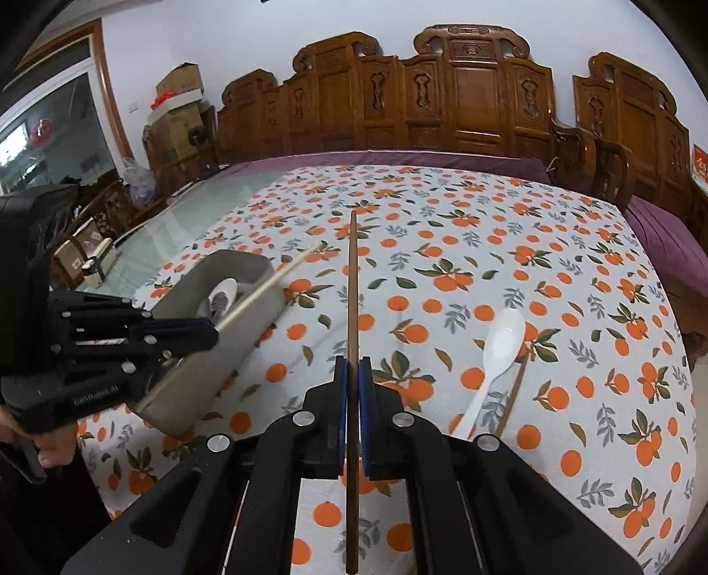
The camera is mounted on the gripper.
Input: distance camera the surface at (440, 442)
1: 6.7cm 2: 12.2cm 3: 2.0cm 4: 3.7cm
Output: 1: 6.7cm
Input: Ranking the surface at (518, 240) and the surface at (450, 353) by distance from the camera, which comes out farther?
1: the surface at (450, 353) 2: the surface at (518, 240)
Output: 2: the surface at (518, 240)
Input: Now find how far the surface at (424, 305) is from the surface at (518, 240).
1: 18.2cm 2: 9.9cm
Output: 1: 18.2cm
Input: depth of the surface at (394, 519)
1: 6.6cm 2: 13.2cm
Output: 2: 13.2cm
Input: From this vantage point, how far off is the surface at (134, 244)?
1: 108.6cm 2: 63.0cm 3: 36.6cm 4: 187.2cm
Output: 2: 63.0cm
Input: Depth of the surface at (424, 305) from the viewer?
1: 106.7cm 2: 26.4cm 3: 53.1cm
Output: 2: 26.4cm
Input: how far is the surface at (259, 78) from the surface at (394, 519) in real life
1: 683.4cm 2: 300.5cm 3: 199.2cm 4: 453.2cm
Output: 3: 199.2cm
